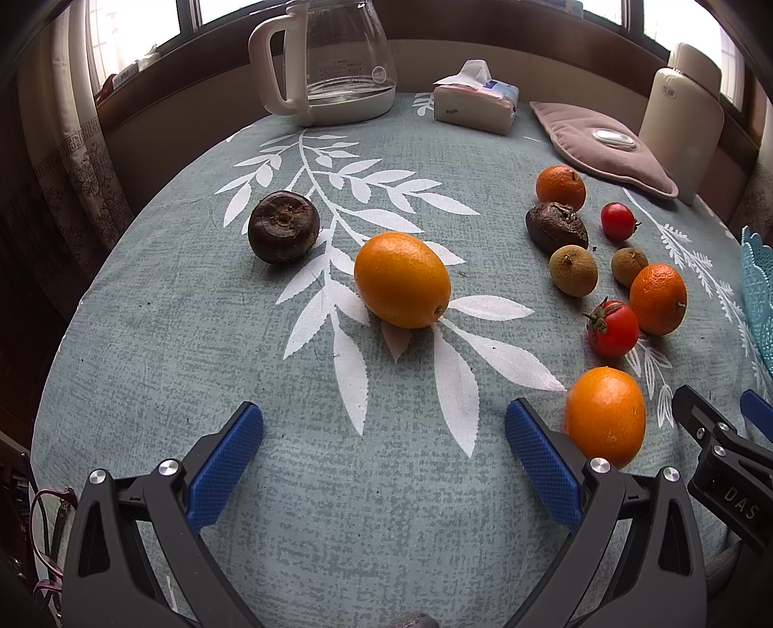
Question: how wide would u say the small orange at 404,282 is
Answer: It measures about 4.2 centimetres.

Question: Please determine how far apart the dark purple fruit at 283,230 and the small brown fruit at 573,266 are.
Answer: Close to 15.3 centimetres.

